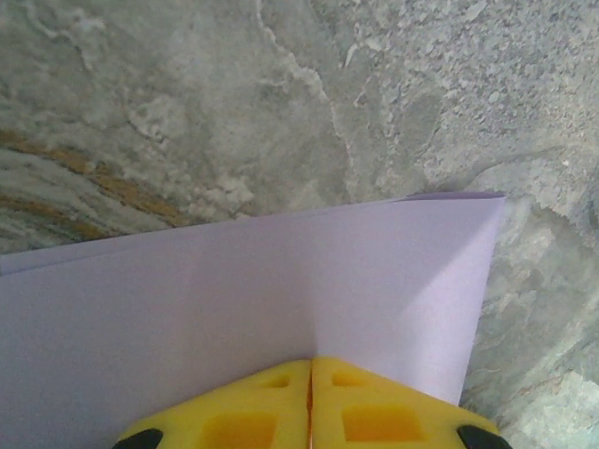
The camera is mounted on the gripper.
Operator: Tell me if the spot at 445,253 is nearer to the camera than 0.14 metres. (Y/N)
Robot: Y
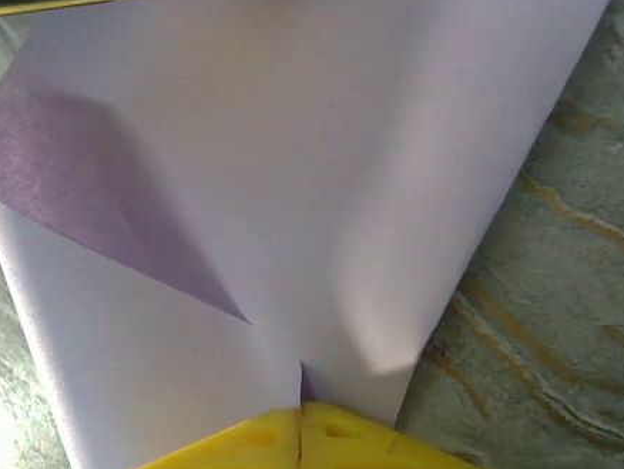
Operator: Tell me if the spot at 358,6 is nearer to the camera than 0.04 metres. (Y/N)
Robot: N
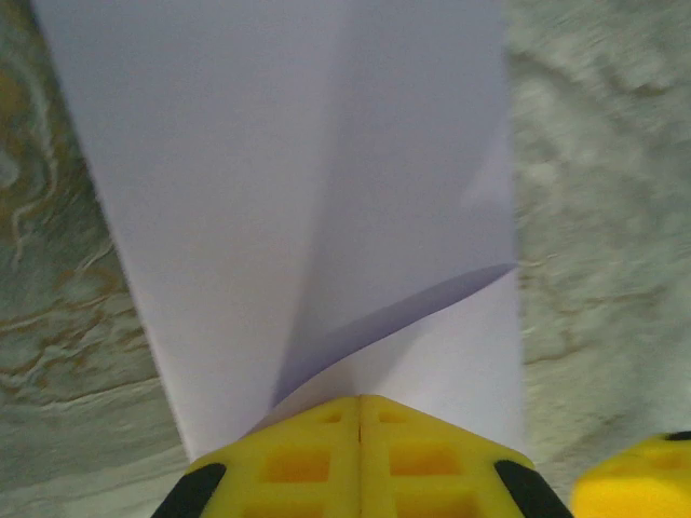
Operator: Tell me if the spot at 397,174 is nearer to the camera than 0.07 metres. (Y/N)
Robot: N
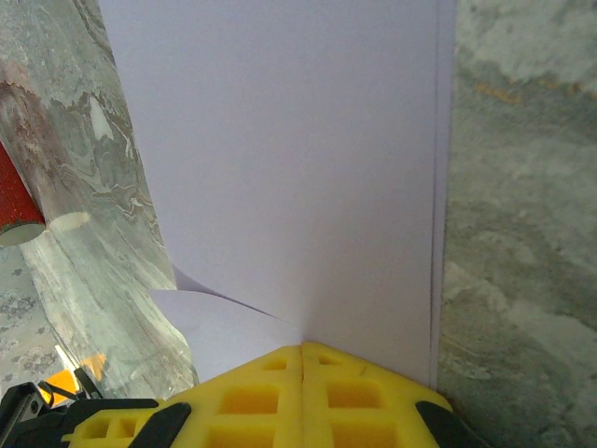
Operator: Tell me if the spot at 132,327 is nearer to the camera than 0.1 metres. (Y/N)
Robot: N
